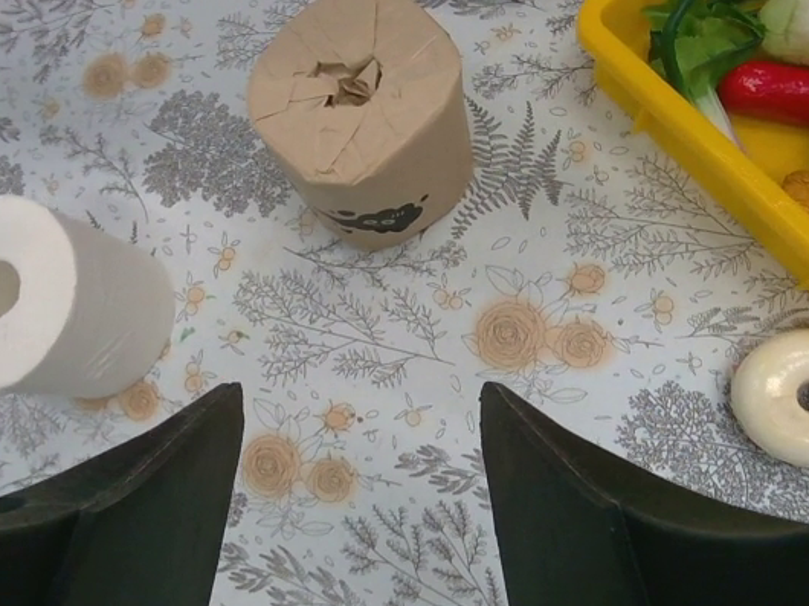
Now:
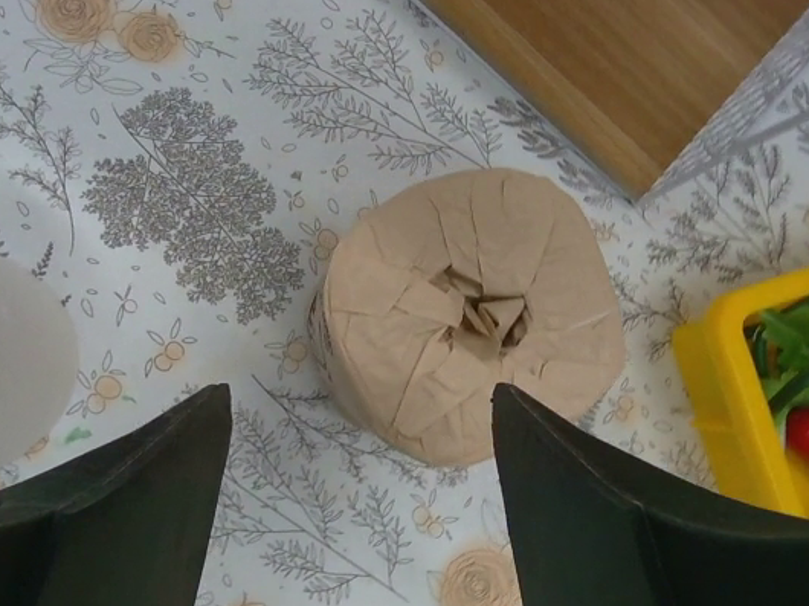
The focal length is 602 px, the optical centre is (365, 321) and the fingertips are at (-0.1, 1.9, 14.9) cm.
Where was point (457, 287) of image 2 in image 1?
[329, 74]
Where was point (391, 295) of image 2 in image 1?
[286, 95]
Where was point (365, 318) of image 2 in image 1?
[275, 116]
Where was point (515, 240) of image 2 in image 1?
[353, 26]
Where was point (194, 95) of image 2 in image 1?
[187, 91]
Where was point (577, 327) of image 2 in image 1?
[416, 55]
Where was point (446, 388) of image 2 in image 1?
[338, 131]
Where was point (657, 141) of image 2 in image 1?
out of view
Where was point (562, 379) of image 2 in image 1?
[419, 91]
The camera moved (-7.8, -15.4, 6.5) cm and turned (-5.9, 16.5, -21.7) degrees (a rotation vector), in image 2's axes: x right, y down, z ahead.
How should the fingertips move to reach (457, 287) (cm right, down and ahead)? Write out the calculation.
Same point in image 1: (329, 74)
Lens distortion: small
Without the rotation = (329, 74) rotated by (5.9, -16.5, 21.7) degrees = (263, -41)
Shift in y = -41 - 287 = -328 px
Pixels from centre = -41 - 321 = -362 px
Depth = (focal length * move down - pixels from centre * move ahead) / shift = (602 * (-15.4) - (-362) * 6.5) / (-328) = (-9270.8 - (-2353)) / (-328) = -6917.8 / (-328) = 21.1 cm
Right of the camera = (x - centre x) * depth / focal length = (457 - 365) * 21.1 / 602 = 3.2 cm
Down from the camera = (y - centre y) * depth / focal length = (287 - 321) * 21.1 / 602 = -1.2 cm
Offset = (right, down, depth) - fingertips = (3.2, -1.2, 21.1) - (-0.1, 1.9, 14.9) = (3.3, -3.1, 6.2) cm
Would closing now pinch that exact spot? no
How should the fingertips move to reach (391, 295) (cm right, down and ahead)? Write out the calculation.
Same point in image 1: (286, 95)
Lens distortion: small
Without the rotation = (286, 95) rotated by (5.9, -16.5, 21.7) degrees = (209, -44)
Shift in y = -44 - 295 = -339 px
Pixels from centre = -44 - 321 = -365 px
Depth = (focal length * move down - pixels from centre * move ahead) / shift = (602 * (-15.4) - (-365) * 6.5) / (-339) = (-9270.8 - (-2372.5)) / (-339) = -6898.3 / (-339) = 20.3 cm
Right of the camera = (x - centre x) * depth / focal length = (391 - 365) * 20.3 / 602 = 0.9 cm
Down from the camera = (y - centre y) * depth / focal length = (295 - 321) * 20.3 / 602 = -0.9 cm
Offset = (right, down, depth) - fingertips = (0.9, -0.9, 20.3) - (-0.1, 1.9, 14.9) = (1.0, -2.8, 5.4) cm
Would closing now pinch that exact spot? no
